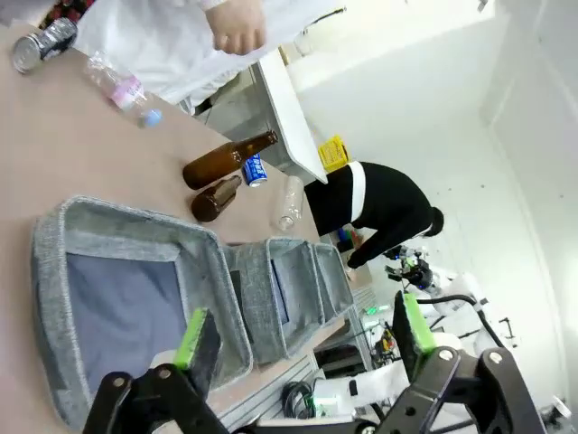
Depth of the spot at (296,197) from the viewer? The spot at (296,197) sits about 1.195 m away.
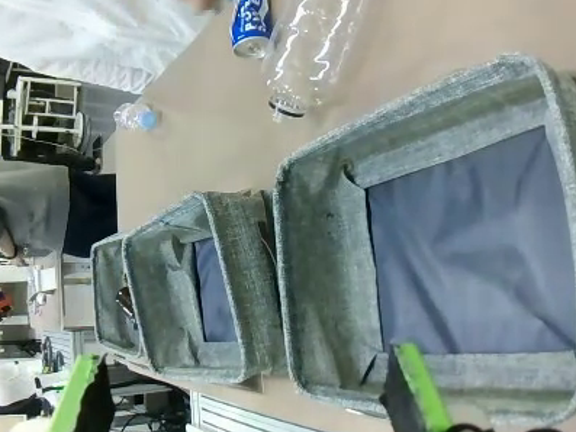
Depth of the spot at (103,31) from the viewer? The spot at (103,31) sits about 0.847 m away.
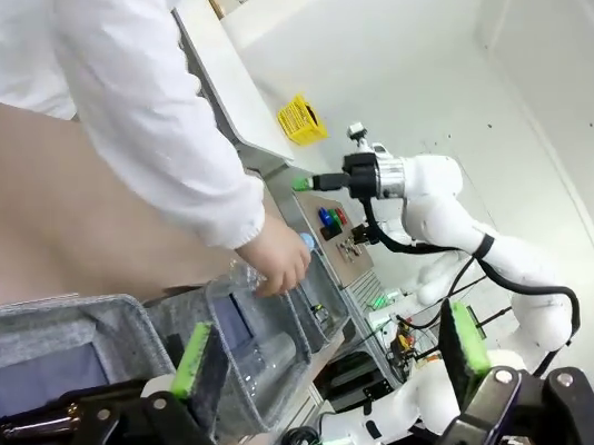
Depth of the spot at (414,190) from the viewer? The spot at (414,190) sits about 0.759 m away.
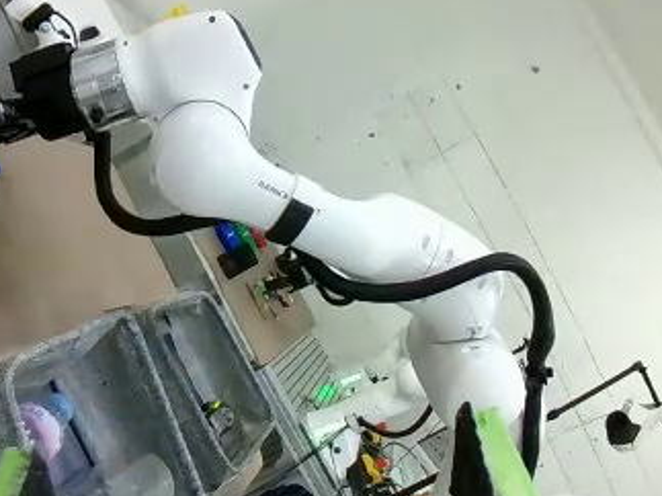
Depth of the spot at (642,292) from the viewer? The spot at (642,292) sits about 3.706 m away.
